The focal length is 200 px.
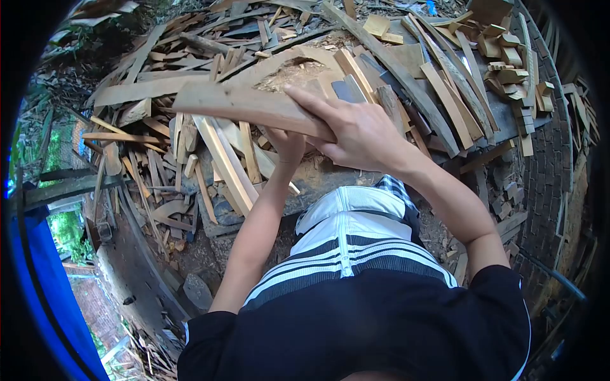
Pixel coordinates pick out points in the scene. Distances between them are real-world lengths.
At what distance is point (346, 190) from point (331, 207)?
0.05 m

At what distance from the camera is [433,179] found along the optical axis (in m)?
0.21

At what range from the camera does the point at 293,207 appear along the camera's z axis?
0.71m

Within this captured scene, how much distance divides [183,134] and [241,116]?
67.5 cm

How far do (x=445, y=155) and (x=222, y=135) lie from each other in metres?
0.82

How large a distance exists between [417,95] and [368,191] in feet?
1.32

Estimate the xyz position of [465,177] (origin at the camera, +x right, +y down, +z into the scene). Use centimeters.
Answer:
(118.6, -9.9, 110.7)

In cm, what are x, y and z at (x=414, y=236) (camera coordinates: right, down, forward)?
(23.1, 9.8, 36.8)

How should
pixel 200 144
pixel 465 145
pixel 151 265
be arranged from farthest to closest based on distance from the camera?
pixel 151 265 > pixel 200 144 > pixel 465 145

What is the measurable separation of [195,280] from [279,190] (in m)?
1.56

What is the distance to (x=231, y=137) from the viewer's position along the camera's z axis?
2.082ft

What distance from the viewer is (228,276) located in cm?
27.8

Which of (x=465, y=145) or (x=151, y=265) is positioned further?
(x=151, y=265)

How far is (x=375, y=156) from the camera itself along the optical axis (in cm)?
21.4

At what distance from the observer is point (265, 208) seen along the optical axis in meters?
0.33

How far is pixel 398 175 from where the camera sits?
220 mm

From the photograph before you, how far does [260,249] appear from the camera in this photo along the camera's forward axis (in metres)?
0.32

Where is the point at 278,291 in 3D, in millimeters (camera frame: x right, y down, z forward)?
(-29, 101, 177)

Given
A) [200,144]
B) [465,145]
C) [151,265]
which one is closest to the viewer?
[465,145]

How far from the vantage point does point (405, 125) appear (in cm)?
57.6

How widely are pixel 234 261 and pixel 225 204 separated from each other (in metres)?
0.50

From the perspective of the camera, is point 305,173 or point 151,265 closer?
point 305,173
